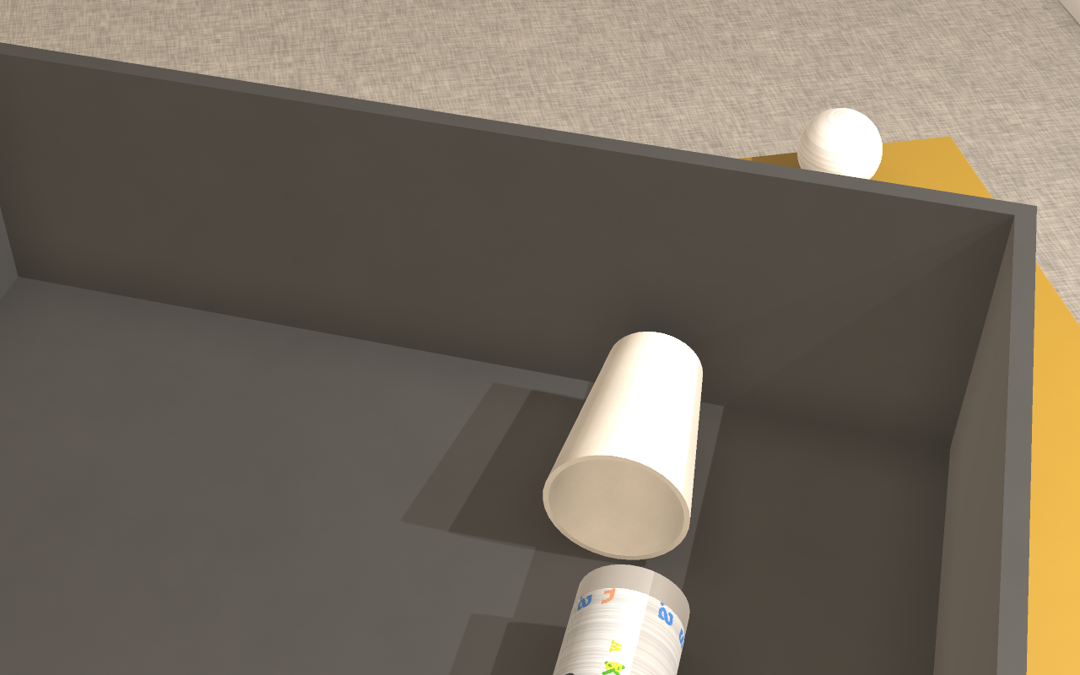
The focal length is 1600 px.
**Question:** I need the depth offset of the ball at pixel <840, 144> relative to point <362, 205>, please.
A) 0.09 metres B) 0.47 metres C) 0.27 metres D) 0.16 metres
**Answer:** D

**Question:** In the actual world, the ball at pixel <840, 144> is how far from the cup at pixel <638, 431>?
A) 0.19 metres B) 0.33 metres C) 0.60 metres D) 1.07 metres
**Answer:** B

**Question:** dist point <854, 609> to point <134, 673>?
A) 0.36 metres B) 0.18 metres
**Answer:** A

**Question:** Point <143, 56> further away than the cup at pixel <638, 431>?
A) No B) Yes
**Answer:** B

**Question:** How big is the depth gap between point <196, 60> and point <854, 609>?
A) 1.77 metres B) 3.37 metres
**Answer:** A

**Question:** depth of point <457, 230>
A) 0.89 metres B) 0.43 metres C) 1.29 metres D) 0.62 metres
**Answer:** A

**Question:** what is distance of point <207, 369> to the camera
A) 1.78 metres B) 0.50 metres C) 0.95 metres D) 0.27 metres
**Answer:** C

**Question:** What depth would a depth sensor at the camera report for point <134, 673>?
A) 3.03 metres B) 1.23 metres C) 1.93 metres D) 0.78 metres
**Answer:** D

